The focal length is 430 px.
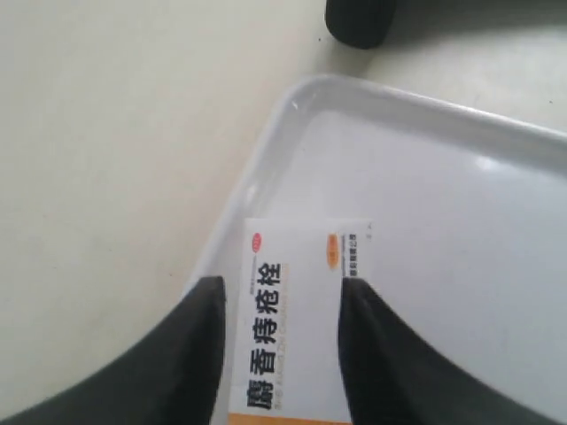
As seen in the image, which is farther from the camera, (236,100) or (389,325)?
(236,100)

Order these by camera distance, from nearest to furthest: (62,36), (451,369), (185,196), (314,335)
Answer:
(451,369), (314,335), (185,196), (62,36)

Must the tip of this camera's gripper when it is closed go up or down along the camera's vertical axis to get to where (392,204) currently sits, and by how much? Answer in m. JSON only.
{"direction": "up", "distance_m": 0.026}

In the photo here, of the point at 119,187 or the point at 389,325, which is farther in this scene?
the point at 119,187

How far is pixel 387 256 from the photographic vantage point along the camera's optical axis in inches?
8.81

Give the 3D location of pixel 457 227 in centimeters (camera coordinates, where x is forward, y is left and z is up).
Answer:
(22.5, -9.0, -1.8)

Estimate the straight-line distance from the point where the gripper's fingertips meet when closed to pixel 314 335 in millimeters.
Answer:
100

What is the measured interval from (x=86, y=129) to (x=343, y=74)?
0.168 m

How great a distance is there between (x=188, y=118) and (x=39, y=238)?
4.44 inches

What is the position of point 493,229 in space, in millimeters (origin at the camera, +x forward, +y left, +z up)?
(221, -106, -19)

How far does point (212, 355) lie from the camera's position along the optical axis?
3.99 inches

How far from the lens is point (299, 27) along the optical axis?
0.958 ft

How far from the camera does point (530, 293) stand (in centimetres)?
20.6

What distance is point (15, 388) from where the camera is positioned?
225 millimetres

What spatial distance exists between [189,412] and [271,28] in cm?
26.2

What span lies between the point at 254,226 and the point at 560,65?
0.650 ft

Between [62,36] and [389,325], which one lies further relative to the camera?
[62,36]

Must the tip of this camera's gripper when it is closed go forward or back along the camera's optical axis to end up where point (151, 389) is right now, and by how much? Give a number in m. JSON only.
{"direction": "back", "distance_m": 0.053}

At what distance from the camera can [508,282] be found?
210 millimetres

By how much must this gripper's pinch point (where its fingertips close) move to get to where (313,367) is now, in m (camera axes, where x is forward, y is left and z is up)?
(0.084, -0.013, -0.050)

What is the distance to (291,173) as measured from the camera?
250mm

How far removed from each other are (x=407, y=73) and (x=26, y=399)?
27.4 cm

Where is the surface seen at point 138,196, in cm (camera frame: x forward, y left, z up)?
(25.7, 8.4, -0.2)

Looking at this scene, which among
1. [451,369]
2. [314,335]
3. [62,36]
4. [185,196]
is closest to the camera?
[451,369]

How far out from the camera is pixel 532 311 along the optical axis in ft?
0.667

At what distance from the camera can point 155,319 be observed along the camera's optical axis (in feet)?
0.753

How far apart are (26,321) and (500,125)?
28.0 centimetres
